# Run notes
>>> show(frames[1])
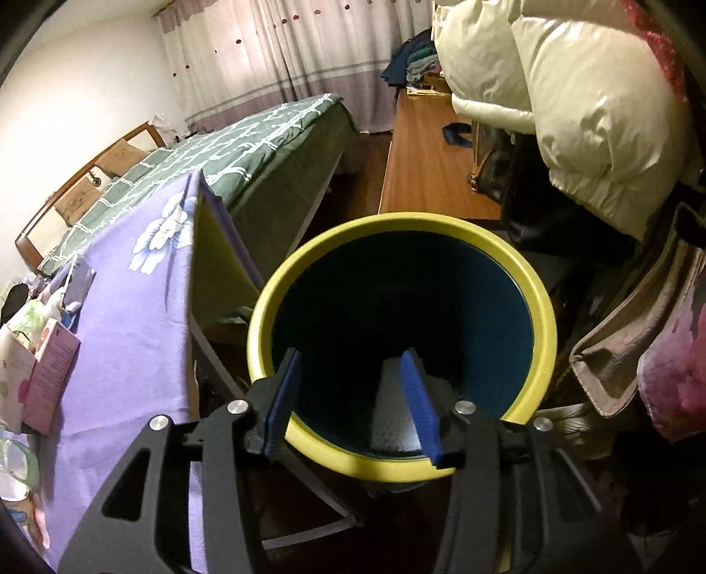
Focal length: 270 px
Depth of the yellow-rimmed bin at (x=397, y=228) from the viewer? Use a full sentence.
The yellow-rimmed bin at (x=397, y=228) has a depth from the camera of 0.266 m.
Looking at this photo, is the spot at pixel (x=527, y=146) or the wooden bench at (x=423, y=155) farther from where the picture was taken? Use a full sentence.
Of the two, the spot at pixel (x=527, y=146) and the wooden bench at (x=423, y=155), the farther is the wooden bench at (x=423, y=155).
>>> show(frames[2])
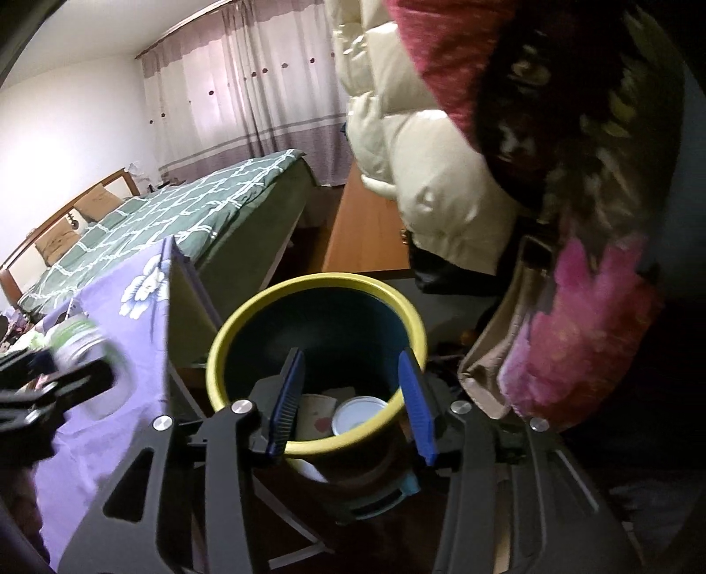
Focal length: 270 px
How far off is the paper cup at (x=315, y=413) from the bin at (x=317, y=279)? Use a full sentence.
The 3D distance between the bin at (x=317, y=279) and the paper cup at (x=315, y=413) comes to 0.210 m.
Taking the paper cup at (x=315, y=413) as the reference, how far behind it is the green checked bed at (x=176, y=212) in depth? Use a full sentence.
The green checked bed at (x=176, y=212) sits deeper in the scene than the paper cup at (x=315, y=413), by 0.889 m.
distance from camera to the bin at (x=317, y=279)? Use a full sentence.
The depth of the bin at (x=317, y=279) is 0.356 m.
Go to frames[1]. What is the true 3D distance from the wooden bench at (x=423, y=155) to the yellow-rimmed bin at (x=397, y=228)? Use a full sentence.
Between the wooden bench at (x=423, y=155) and the yellow-rimmed bin at (x=397, y=228), the distance is 0.498 m.
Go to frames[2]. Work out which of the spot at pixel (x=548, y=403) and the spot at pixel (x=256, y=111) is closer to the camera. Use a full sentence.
Looking at the spot at pixel (x=548, y=403) and the spot at pixel (x=256, y=111), what sits nearer the lens is the spot at pixel (x=548, y=403).
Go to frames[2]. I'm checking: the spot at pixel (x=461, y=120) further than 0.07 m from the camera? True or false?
True.
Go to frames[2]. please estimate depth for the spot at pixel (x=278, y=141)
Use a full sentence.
Looking through the camera, the spot at pixel (x=278, y=141) is about 2.512 m away.
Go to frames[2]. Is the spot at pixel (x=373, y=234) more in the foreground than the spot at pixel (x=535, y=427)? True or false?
False.
